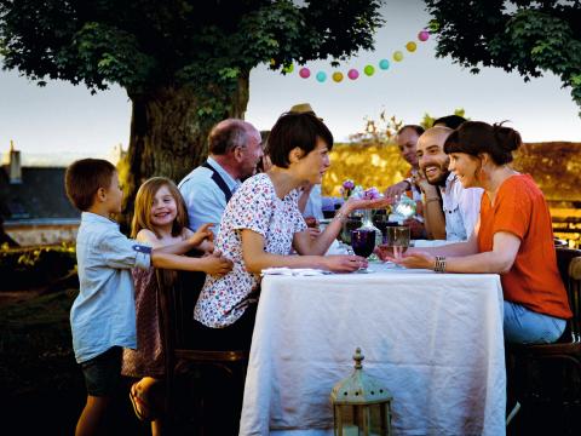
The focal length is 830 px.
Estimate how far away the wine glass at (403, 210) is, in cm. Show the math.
Edges: (403, 193), (403, 222)
Real size ≈ 19.3 cm
Size in pixels = 222 - 193 = 29 px
Distance from the camera = focal length * real size / size in pixels = 830 * 19.3 / 29 = 552.4 cm
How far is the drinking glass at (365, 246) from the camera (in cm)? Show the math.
Edges: (364, 228), (364, 261)
Real size ≈ 14.1 cm
Size in pixels = 261 - 228 = 33 px
Distance from the camera = focal length * real size / size in pixels = 830 * 14.1 / 33 = 354.6 cm
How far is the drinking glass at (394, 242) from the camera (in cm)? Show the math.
Edges: (395, 225), (394, 260)
Real size ≈ 14.6 cm
Size in pixels = sqrt((395 - 394)^2 + (260 - 225)^2) = 35 px
Distance from the camera = focal length * real size / size in pixels = 830 * 14.6 / 35 = 346.2 cm
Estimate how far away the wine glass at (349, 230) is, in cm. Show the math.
Edges: (357, 216), (343, 243)
Real size ≈ 14.4 cm
Size in pixels = sqrt((357 - 343)^2 + (243 - 216)^2) = 30 px
Distance from the camera = focal length * real size / size in pixels = 830 * 14.4 / 30 = 398.4 cm
